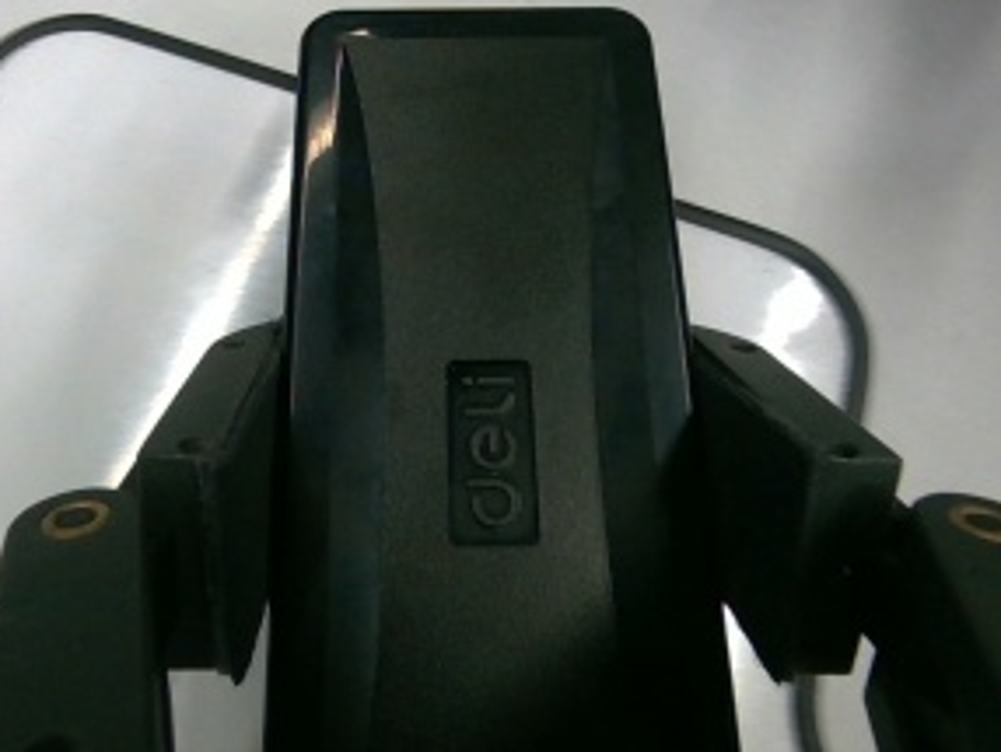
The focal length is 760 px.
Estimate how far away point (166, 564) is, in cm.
6.6
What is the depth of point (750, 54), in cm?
14.8
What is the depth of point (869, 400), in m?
0.125
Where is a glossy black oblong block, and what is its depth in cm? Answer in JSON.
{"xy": [498, 620], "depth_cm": 7.5}
